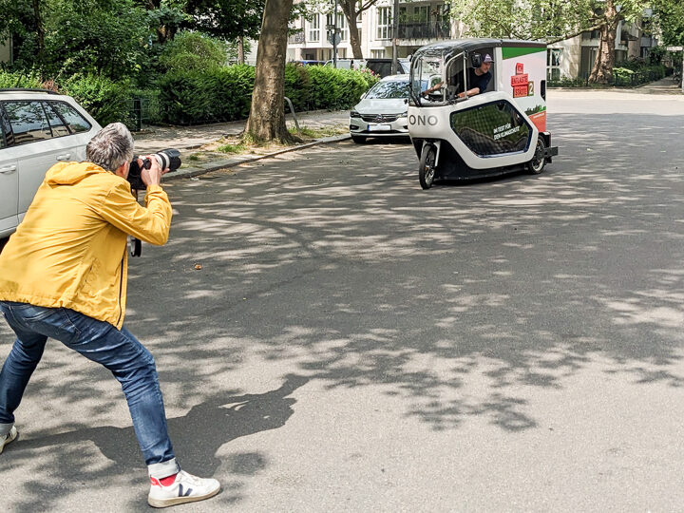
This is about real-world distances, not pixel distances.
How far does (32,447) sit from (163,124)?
1998 cm

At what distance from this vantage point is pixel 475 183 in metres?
14.3

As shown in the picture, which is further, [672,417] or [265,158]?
[265,158]

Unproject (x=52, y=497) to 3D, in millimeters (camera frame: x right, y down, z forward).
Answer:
(-1276, 1062, 3955)

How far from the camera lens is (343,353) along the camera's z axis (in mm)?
5980

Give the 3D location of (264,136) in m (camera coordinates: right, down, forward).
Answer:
(-1.70, -2.64, 19.67)

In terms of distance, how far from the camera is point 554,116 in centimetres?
2988

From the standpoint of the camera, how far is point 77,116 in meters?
9.81

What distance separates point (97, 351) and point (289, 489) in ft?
3.43

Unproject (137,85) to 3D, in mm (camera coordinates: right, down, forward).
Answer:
(-5567, -4663, 24391)

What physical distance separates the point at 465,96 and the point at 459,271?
601cm

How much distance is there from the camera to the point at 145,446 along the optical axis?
12.9ft

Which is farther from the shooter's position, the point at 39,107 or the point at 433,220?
the point at 433,220

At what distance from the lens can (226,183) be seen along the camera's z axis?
14.6m

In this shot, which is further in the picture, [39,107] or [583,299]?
[39,107]

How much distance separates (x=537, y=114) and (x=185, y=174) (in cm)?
606

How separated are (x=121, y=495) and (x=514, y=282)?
467 cm

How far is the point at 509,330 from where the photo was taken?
6.47 metres

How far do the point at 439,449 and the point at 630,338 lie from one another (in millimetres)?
2431

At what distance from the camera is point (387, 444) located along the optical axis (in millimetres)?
4500

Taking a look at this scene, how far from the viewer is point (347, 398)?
5152 millimetres

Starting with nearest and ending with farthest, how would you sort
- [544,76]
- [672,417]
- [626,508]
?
[626,508] < [672,417] < [544,76]

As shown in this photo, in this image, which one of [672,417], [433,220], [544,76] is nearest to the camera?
[672,417]
